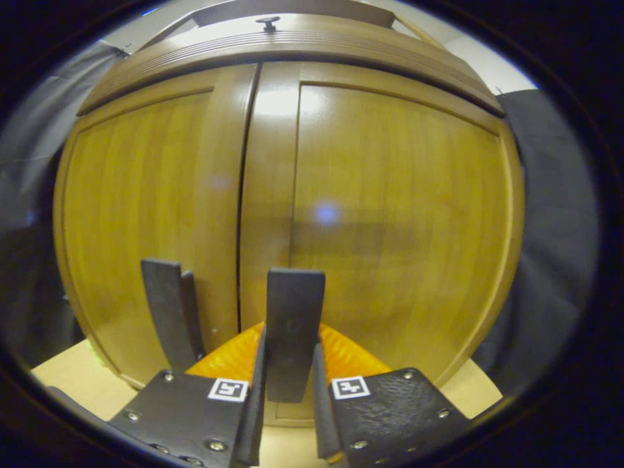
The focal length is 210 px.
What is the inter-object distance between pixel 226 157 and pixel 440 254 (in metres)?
0.166

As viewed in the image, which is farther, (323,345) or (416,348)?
(416,348)

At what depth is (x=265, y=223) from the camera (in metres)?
0.118

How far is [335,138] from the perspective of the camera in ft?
0.381

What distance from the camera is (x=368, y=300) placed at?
136 mm

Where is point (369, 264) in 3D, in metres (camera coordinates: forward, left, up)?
(0.132, -0.038, -0.023)

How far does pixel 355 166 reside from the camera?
0.121 meters

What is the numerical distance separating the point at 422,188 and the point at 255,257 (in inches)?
4.86

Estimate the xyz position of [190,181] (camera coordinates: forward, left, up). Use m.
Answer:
(0.111, 0.075, 0.038)

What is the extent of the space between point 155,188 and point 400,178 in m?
0.166

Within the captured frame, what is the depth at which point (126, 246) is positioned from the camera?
0.108m

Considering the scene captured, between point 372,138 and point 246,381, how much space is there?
16.4 cm

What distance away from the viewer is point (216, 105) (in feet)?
0.327

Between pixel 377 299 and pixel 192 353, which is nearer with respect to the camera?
pixel 192 353

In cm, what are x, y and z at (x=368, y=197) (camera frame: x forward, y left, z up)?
(12.5, -3.6, 2.6)

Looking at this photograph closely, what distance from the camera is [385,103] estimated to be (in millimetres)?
115

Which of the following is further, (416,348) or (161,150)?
(416,348)

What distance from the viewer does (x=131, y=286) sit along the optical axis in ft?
0.381

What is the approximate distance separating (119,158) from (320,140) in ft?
0.507

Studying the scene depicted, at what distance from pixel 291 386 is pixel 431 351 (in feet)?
0.495

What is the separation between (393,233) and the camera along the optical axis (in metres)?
0.131
